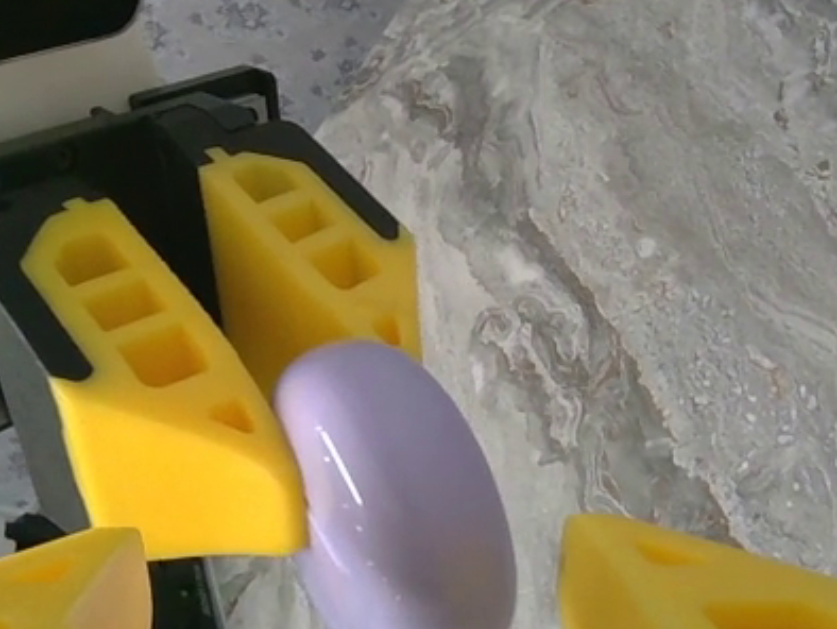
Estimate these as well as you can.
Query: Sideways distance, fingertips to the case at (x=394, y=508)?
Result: 0.5 centimetres right
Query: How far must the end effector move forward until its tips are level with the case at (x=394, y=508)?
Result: 0.7 centimetres
